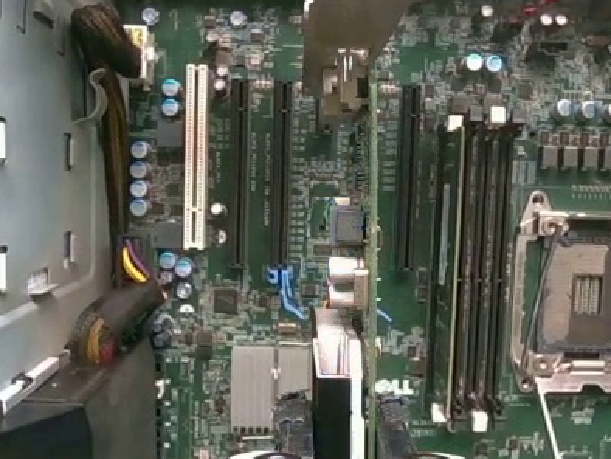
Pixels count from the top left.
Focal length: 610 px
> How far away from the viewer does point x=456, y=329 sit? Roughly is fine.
0.31 m from the camera.
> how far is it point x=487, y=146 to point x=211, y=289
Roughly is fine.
They're about 0.15 m apart.
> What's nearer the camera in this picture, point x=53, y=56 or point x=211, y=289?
Point x=53, y=56 is nearer the lens.
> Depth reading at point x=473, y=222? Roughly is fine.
Maybe 0.30 m.
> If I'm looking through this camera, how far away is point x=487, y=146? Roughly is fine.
Roughly 0.30 m.
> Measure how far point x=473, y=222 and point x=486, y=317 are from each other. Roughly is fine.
Estimated: 0.05 m.
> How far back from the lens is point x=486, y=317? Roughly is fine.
0.31 m from the camera.
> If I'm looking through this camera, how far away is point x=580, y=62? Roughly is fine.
I'd estimate 0.30 m.
